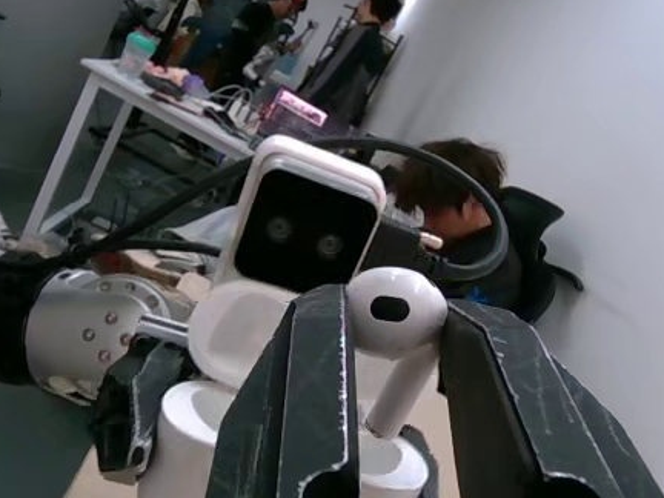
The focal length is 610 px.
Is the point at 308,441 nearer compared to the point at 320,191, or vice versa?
the point at 308,441

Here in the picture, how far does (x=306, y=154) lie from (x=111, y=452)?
99 millimetres

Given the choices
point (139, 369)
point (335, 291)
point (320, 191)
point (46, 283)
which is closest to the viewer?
point (335, 291)

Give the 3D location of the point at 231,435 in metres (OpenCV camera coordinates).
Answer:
(-0.011, 0.020, 0.065)

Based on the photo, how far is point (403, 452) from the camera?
0.464 feet

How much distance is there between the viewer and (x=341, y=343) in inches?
3.00

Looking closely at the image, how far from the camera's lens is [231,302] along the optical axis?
0.168m

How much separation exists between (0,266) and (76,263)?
37 mm

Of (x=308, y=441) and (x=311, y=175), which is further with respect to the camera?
(x=311, y=175)

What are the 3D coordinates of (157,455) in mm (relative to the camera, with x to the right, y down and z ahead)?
(-38, 45, 131)

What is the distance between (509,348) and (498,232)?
167 millimetres

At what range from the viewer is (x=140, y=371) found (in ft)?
0.505

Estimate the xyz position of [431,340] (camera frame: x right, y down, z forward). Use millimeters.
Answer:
(17, 15, 101)

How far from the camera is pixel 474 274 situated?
21.8 centimetres

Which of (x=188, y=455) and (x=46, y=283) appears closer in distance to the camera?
(x=188, y=455)

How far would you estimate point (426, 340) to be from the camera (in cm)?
10.0

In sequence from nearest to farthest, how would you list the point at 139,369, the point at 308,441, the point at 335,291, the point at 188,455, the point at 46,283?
the point at 308,441, the point at 335,291, the point at 188,455, the point at 139,369, the point at 46,283

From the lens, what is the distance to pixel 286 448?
6.0 centimetres

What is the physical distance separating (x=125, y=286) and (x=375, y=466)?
16.6cm

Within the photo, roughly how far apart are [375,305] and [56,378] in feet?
0.740

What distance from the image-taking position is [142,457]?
13.0 centimetres

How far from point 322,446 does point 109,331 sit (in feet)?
0.726

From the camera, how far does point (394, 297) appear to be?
0.098m
